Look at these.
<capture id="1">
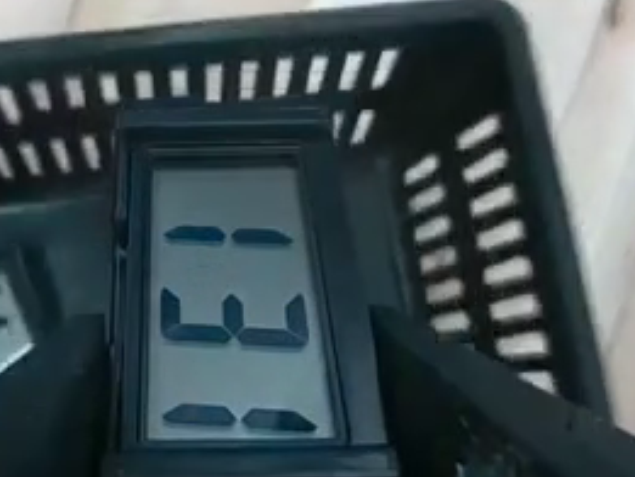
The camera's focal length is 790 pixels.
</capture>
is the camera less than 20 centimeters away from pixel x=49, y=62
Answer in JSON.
{"estimate": true}

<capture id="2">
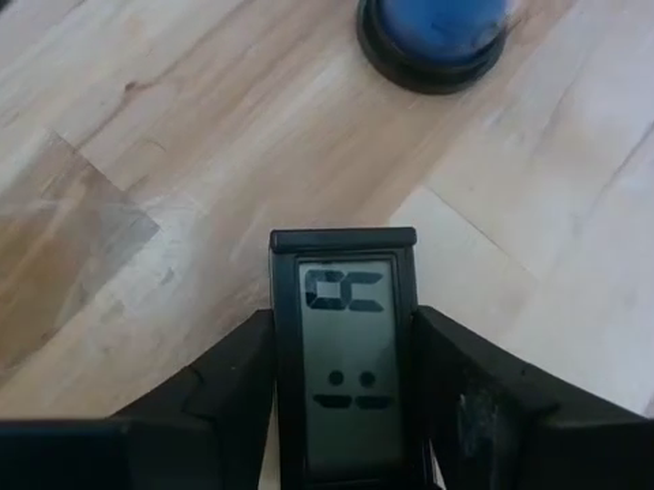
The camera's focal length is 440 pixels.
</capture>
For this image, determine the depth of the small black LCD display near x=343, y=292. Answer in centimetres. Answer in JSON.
{"estimate_cm": 10.0}

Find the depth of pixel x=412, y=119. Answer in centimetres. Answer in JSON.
{"estimate_cm": 13.3}

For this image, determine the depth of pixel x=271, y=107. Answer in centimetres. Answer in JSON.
{"estimate_cm": 12.7}

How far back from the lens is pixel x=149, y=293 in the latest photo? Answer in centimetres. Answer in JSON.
{"estimate_cm": 11.1}

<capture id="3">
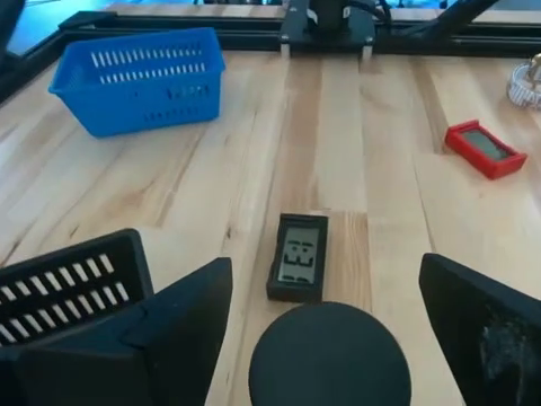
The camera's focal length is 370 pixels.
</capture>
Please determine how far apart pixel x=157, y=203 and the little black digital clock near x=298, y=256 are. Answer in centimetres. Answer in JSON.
{"estimate_cm": 13.1}

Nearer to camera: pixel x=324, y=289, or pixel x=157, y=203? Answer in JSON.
{"estimate": "pixel x=324, y=289"}

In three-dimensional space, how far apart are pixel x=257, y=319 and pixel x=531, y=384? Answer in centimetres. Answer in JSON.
{"estimate_cm": 17.6}

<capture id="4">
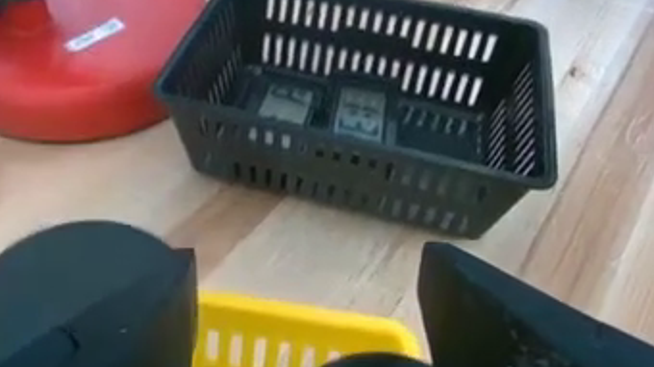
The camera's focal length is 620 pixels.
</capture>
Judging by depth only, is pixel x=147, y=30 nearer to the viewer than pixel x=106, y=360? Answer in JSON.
{"estimate": false}

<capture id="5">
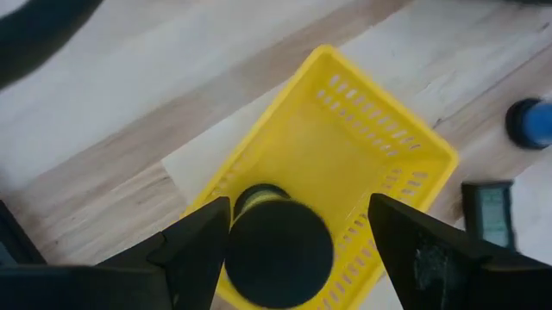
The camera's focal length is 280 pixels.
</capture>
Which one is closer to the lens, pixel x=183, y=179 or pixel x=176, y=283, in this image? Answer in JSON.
{"estimate": "pixel x=176, y=283"}

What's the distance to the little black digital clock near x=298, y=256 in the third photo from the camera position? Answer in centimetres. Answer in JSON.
{"estimate_cm": 24.0}

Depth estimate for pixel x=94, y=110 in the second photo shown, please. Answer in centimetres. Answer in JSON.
{"estimate_cm": 11.9}

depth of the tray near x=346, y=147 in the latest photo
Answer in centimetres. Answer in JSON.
{"estimate_cm": 22.4}

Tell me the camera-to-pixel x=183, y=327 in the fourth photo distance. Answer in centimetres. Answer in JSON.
{"estimate_cm": 9.0}

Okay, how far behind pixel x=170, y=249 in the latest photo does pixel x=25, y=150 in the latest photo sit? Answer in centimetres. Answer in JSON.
{"estimate_cm": 13.7}

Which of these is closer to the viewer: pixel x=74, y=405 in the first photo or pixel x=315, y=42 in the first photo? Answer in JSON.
{"estimate": "pixel x=74, y=405 in the first photo"}

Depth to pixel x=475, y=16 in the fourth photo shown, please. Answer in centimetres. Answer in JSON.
{"estimate_cm": 30.1}

